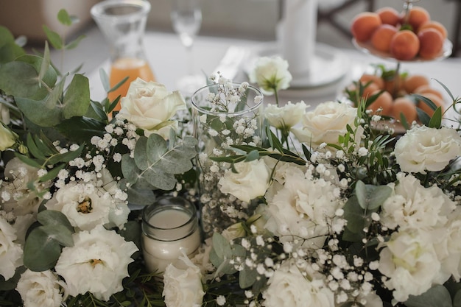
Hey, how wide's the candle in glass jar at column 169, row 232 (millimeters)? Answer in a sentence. A grasp on the candle in glass jar at column 169, row 232 requires a jaw opening of about 82 mm.
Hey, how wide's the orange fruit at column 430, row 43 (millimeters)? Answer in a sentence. A grasp on the orange fruit at column 430, row 43 requires a jaw opening of about 55 mm.
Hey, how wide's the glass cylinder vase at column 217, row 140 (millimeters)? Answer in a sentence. A grasp on the glass cylinder vase at column 217, row 140 requires a jaw opening of about 80 mm.
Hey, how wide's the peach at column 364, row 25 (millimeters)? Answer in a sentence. A grasp on the peach at column 364, row 25 requires a jaw opening of about 61 mm.
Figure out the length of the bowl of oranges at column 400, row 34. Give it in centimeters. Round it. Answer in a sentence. Based on the photo, the length of the bowl of oranges at column 400, row 34 is estimated at 19 cm.
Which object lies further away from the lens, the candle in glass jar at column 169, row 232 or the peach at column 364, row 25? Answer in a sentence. In terms of distance to the camera, between the candle in glass jar at column 169, row 232 and the peach at column 364, row 25 the larger belongs to the peach.
